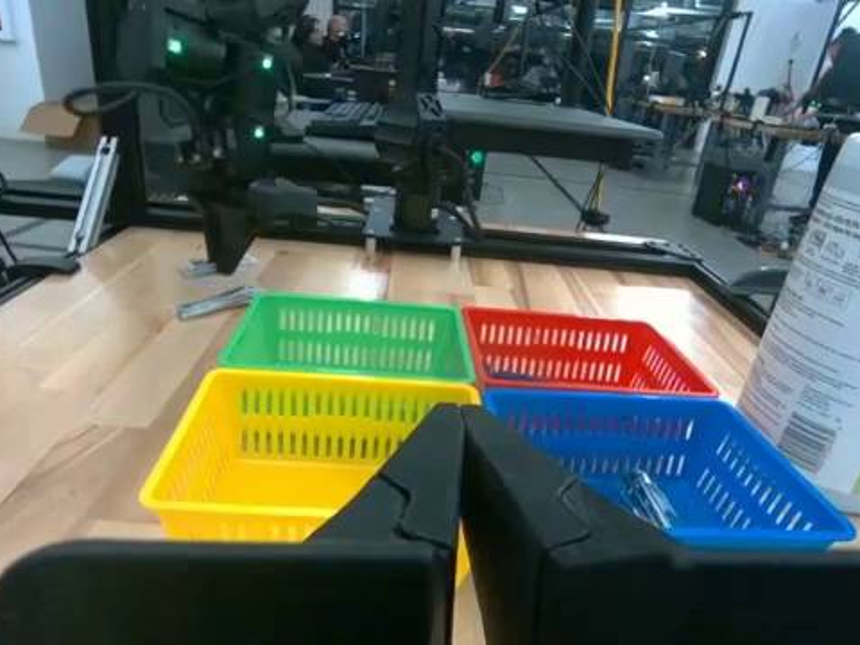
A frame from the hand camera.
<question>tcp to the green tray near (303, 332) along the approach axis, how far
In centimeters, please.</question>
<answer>31.5 cm</answer>
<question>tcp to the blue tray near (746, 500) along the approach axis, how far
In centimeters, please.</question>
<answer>16.1 cm</answer>
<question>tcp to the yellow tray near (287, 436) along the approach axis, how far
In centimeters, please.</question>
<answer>20.0 cm</answer>
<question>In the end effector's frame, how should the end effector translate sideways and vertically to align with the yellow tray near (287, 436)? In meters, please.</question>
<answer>Left by 0.084 m and down by 0.124 m</answer>
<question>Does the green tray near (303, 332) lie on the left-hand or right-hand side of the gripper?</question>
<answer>Left</answer>
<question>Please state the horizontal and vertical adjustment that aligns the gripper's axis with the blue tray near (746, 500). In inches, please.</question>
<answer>Right by 6.6 in and down by 5.5 in</answer>
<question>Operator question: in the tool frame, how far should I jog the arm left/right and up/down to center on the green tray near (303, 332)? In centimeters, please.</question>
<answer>Left by 9.4 cm and down by 10.3 cm</answer>
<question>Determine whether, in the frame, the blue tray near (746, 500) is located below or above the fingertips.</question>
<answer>Below</answer>
